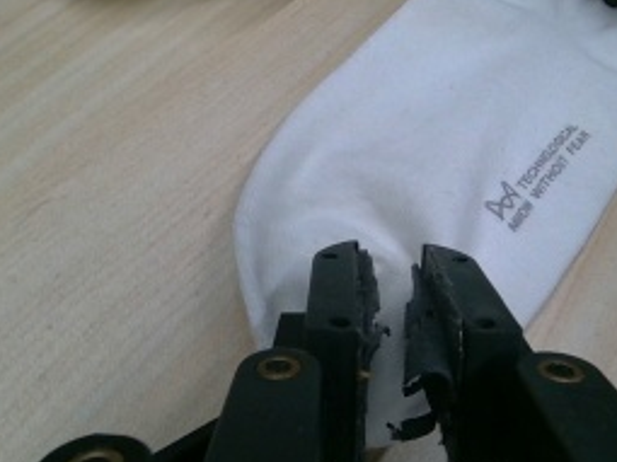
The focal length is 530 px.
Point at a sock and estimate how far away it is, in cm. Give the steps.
Pixel: (460, 143)
Endpoints: (349, 58), (570, 260)
Apparent span = √((570 − 349)² + (260 − 58)²) = 299 px
Physical span ≈ 7.5 cm
Depth = focal length × physical span / apparent span = 530 × 7.5 / 299 = 13.3 cm
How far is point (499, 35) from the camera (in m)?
0.154
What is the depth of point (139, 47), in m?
0.136
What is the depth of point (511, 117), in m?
0.138
